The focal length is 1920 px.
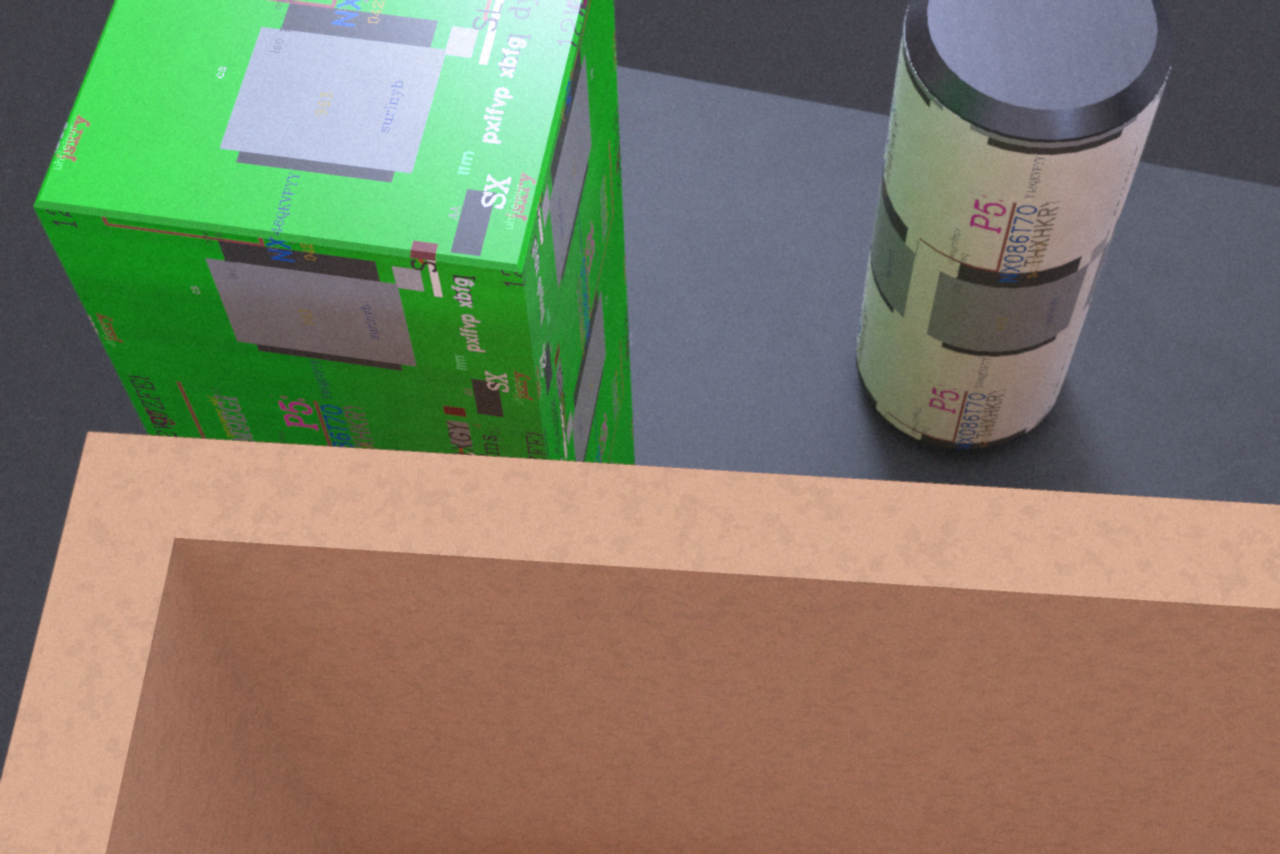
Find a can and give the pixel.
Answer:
(1000,205)

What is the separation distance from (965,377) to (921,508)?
22.3 cm

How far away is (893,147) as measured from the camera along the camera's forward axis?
0.41 metres

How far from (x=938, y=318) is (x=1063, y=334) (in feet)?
0.10

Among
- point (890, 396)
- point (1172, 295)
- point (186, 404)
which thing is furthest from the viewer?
point (1172, 295)

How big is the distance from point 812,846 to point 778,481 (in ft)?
0.35

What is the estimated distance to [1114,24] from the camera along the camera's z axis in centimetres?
37.8

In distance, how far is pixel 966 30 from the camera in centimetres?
37.8

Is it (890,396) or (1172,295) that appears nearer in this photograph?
(890,396)

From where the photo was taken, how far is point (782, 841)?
0.32 meters

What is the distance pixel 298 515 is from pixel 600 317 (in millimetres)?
130

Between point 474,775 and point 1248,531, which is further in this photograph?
point 474,775

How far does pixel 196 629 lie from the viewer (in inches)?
9.58

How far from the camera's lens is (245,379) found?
30.6cm

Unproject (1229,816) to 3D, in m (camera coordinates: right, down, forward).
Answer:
(0.089, 0.059, 0.290)

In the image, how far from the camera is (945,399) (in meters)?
0.46

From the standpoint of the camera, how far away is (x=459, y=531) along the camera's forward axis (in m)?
0.23

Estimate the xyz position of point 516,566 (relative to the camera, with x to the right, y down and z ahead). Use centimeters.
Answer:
(-1.5, 1.7, 23.1)
